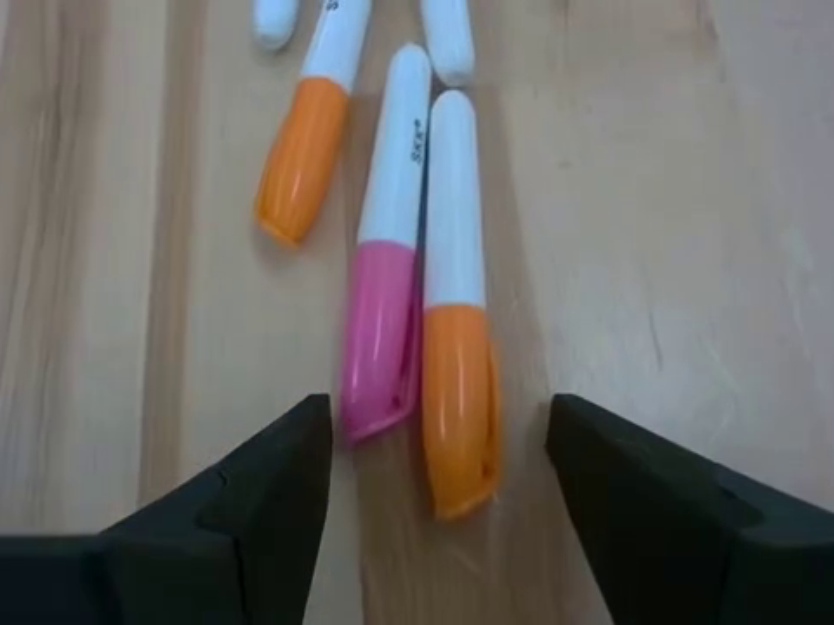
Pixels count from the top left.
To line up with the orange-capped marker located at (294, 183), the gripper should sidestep left.
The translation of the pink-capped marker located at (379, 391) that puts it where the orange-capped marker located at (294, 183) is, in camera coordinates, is 0.7 in left, 1.6 in up and 0.5 in forward.
